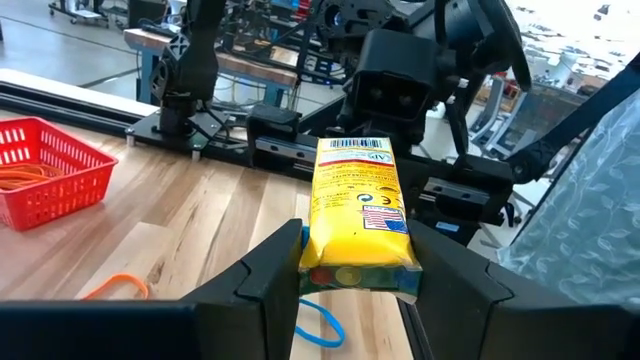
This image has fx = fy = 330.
is the small yellow box at (359, 214) over 0.015 metres wide yes
